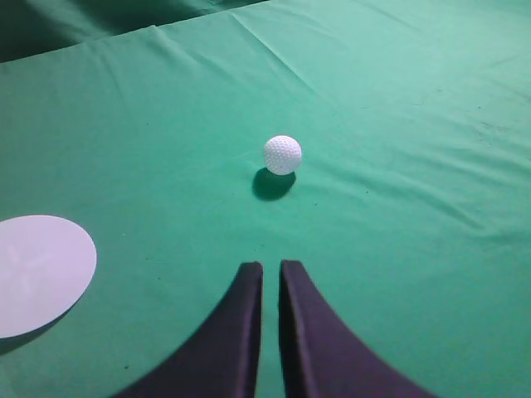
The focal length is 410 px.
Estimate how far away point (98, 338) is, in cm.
30.5
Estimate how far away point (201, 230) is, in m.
0.373
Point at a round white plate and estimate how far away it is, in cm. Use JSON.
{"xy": [46, 252], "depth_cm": 35.3}
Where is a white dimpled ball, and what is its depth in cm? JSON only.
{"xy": [283, 152], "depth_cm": 39.2}
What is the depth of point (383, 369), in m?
0.069
